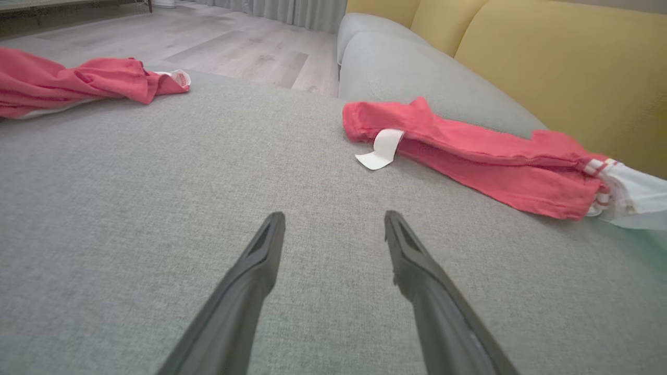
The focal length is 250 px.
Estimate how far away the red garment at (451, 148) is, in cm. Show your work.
Physical size ≈ 25.2 cm
Opposite edges: (343, 121), (599, 186)
Apparent size = sqrt((599 - 343)^2 + (186 - 121)^2) = 264 px
Depth = focal length * physical size / apparent size = 250 * 25.2 / 264 = 23.9 cm
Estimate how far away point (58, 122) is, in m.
0.217
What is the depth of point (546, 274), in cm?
19.2
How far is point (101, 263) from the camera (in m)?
0.136
